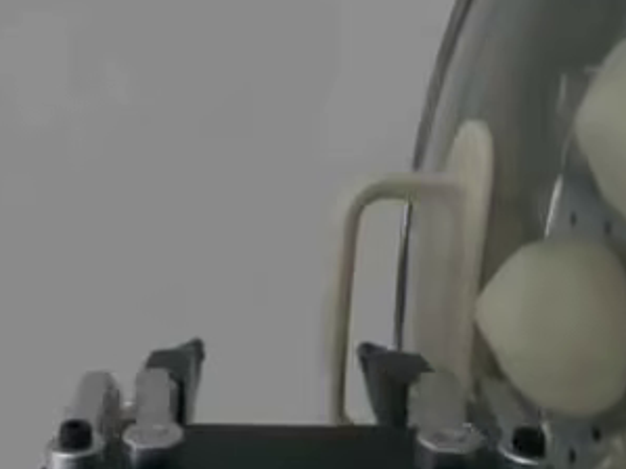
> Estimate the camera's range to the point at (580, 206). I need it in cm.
32.6 centimeters
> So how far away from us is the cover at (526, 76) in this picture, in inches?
12.7 inches
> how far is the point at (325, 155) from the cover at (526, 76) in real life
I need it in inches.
9.5 inches
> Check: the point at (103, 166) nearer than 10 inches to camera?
no
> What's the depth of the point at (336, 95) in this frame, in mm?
541 millimeters
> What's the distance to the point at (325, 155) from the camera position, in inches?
21.5 inches
